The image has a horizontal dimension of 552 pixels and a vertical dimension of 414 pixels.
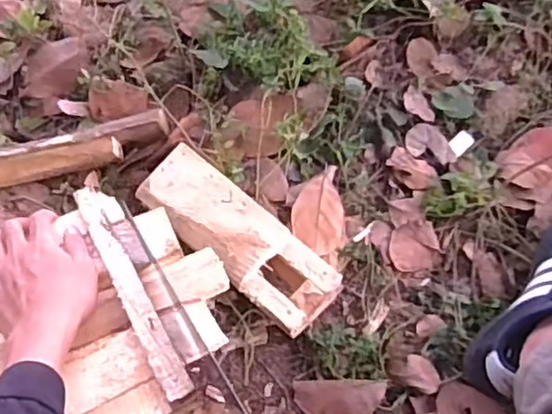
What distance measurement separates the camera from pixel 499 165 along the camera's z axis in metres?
0.848

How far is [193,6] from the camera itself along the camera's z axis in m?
0.943

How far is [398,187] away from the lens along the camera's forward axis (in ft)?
2.756

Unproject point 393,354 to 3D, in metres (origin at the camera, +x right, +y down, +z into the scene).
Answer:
(0.140, 0.177, 0.755)

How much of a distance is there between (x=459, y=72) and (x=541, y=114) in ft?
0.407

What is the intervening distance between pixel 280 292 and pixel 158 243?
0.196m

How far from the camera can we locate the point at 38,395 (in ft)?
1.464

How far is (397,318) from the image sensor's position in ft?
2.551

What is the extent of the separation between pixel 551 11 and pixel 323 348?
547 millimetres

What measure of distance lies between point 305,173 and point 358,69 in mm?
182

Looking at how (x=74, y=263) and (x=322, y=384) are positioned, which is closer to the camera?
(x=74, y=263)

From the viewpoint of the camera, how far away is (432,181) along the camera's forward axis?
83.7 centimetres

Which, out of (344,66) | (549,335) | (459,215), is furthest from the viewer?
(344,66)

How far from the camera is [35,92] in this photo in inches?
34.80

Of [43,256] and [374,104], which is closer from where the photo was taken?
[43,256]

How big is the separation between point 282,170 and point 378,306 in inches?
8.60

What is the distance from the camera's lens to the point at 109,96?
878mm

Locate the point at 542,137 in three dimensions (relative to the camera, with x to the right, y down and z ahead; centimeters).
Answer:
(36.1, -9.4, 88.8)

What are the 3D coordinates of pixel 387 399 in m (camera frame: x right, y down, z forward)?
(0.130, 0.229, 0.742)

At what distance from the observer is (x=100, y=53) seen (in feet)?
2.917

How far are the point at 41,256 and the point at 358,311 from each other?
0.400 metres

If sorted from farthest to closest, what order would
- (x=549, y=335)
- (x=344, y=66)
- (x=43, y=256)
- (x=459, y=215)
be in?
(x=344, y=66) > (x=459, y=215) > (x=549, y=335) > (x=43, y=256)

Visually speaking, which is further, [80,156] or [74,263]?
[80,156]
